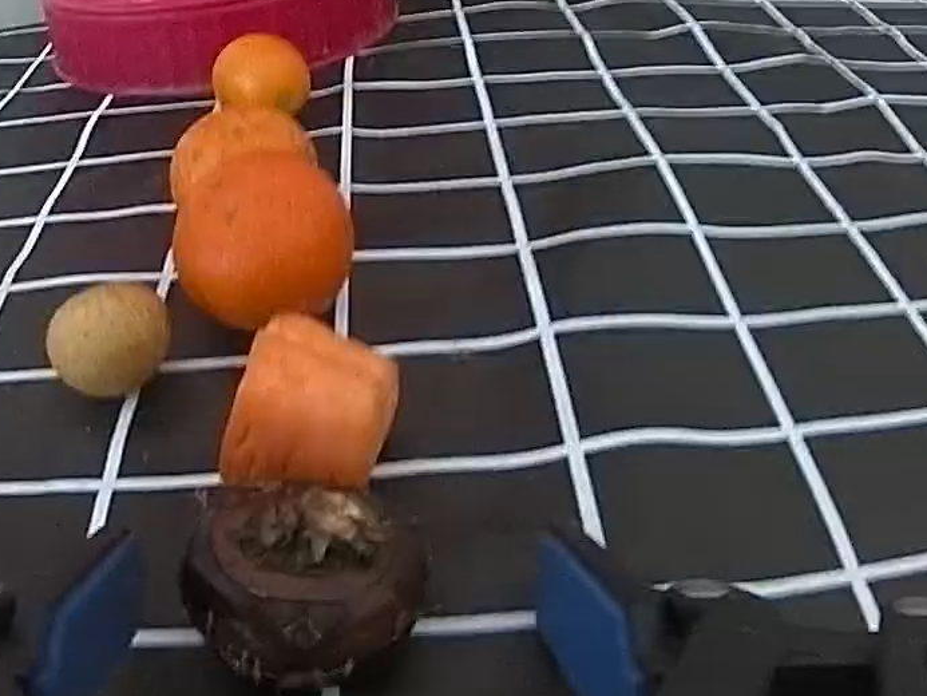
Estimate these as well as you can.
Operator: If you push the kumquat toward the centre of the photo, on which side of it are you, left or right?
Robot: Left
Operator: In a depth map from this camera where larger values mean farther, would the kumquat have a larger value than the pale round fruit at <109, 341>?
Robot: Yes
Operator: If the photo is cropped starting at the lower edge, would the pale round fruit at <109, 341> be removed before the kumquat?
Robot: Yes
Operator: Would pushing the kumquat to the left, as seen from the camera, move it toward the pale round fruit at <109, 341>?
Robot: Yes
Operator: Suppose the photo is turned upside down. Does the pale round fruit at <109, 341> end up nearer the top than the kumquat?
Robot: Yes
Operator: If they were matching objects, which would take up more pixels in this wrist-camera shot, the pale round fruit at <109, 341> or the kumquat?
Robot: The pale round fruit
